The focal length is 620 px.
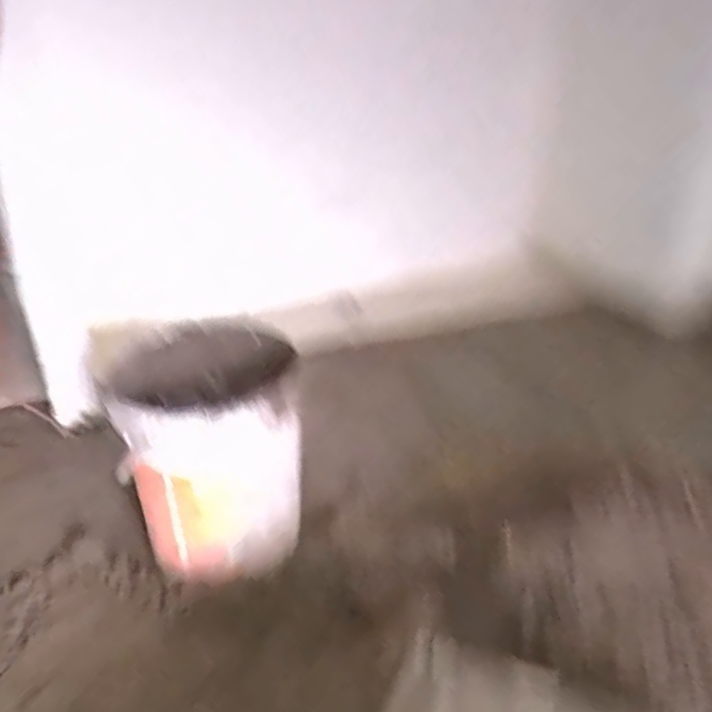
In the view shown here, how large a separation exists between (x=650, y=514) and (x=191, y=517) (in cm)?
68.5

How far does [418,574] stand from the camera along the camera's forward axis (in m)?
1.010

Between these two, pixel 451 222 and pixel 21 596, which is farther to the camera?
pixel 451 222

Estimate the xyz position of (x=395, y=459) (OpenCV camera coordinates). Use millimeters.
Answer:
(85, 224, 1339)

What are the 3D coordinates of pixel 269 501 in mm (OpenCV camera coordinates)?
(-142, 237, 1014)

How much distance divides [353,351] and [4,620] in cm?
100.5

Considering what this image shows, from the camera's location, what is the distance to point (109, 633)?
96.2cm

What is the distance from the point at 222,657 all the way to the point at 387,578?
0.282m

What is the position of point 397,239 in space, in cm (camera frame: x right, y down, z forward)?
(11.1, -30.9, 165.5)

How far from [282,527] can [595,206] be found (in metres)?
0.814

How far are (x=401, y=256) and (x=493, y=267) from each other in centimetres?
24.8

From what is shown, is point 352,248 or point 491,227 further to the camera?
point 352,248

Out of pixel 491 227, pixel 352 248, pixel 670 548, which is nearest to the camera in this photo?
pixel 670 548

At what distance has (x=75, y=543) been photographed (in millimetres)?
1084

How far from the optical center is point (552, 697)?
58.0 centimetres

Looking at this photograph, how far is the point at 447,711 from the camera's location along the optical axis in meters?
0.566

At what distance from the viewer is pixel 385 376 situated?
5.242 feet

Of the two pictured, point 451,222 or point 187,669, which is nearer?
point 187,669

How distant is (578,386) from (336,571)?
669mm

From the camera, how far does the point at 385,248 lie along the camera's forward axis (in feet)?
5.528

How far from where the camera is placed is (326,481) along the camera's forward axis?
50.03 inches

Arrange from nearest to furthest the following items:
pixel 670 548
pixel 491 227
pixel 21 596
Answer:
pixel 670 548 → pixel 21 596 → pixel 491 227

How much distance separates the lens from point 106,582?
1.021 meters
